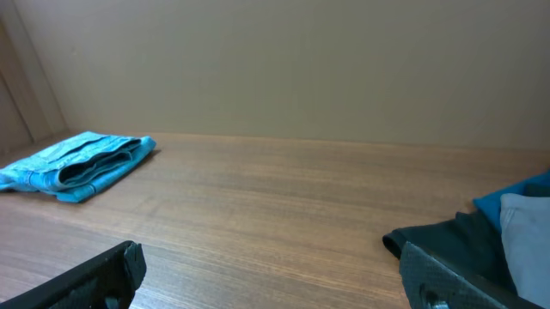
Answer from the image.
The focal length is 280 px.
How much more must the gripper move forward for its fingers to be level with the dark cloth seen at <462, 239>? Around 18.3cm forward.
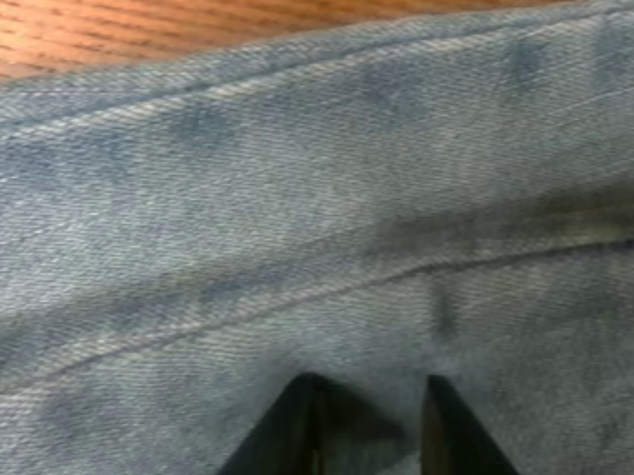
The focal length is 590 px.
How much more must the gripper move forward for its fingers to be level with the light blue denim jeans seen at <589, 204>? Around 2.1cm forward.
